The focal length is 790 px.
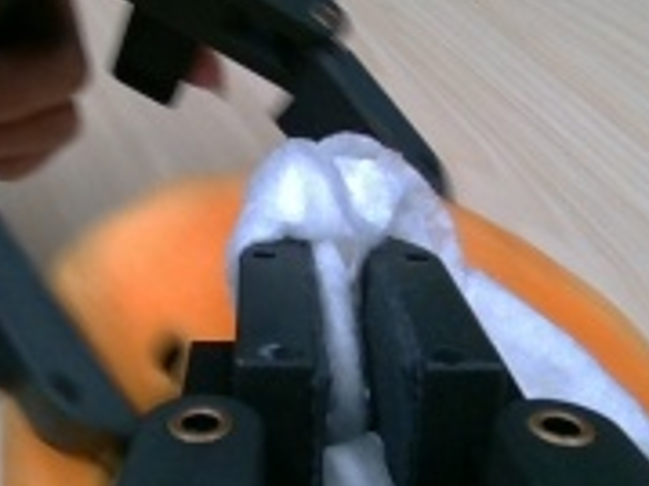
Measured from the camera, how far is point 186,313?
0.11 meters

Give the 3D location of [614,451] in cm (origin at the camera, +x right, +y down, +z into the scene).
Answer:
(2.3, 1.7, 6.5)

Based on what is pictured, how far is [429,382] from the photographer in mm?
72

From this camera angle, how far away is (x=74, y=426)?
0.301 feet

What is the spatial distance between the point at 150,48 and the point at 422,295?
0.13 meters

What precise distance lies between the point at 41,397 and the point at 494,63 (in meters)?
0.29

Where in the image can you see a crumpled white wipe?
[331,194]

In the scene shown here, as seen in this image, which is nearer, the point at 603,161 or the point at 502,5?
the point at 603,161

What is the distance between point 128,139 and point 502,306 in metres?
0.24

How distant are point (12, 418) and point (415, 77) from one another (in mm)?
267

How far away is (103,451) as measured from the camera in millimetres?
97

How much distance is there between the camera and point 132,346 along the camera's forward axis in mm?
103

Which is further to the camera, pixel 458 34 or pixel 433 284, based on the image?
pixel 458 34

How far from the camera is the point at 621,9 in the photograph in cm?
38.3

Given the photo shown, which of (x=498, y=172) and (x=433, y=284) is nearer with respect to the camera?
(x=433, y=284)

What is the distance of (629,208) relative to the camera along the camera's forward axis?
0.29 meters

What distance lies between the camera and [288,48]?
0.16 m

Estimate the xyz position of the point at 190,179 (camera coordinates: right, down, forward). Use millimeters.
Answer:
(-51, -24, 295)
